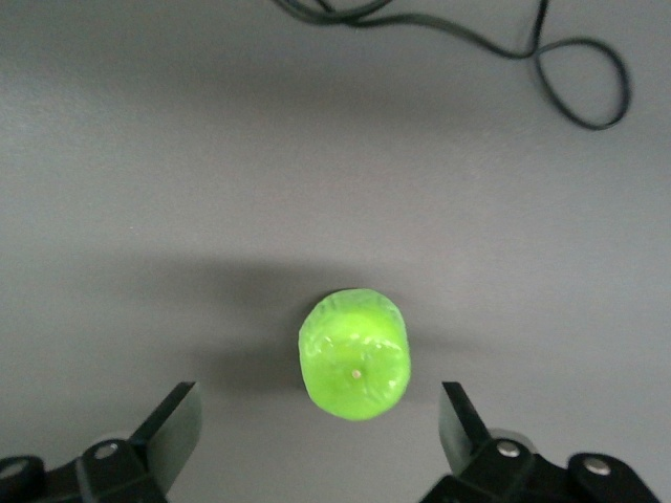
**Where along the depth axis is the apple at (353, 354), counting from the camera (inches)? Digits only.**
8.4

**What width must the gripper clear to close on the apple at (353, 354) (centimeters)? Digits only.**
6.2

